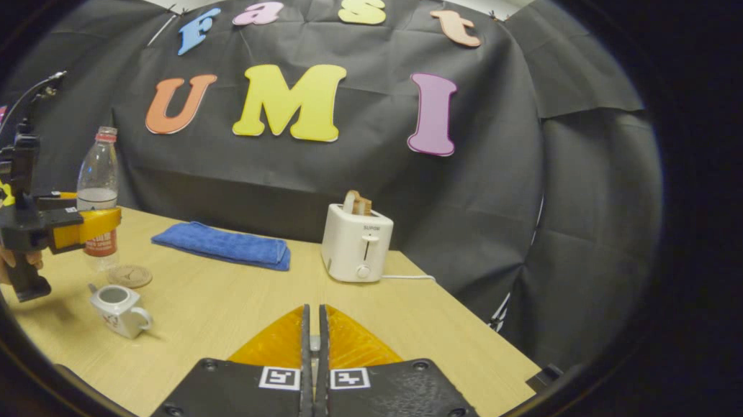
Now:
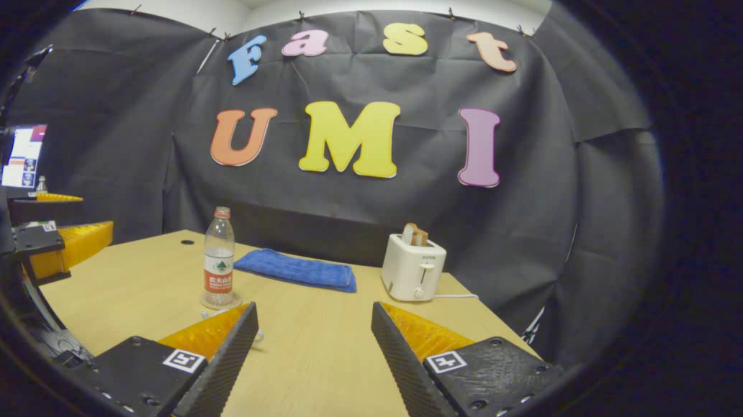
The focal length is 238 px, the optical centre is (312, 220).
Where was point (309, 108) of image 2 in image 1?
[248, 72]
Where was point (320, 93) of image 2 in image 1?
[263, 57]
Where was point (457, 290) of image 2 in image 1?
[409, 271]
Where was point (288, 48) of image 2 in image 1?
[239, 18]
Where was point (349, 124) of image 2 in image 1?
[289, 86]
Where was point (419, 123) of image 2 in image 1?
[366, 86]
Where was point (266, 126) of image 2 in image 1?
[203, 92]
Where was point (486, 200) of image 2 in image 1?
[440, 171]
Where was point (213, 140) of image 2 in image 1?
[149, 109]
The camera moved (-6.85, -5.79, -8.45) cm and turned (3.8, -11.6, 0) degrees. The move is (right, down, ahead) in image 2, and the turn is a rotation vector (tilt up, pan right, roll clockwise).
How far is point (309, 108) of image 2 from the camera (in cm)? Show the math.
In image 1: (248, 72)
Lens distortion: too large to triangulate
Depth ≈ 83.3 cm
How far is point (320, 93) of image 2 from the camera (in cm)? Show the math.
In image 1: (263, 57)
Lens distortion: too large to triangulate
Depth ≈ 81.3 cm
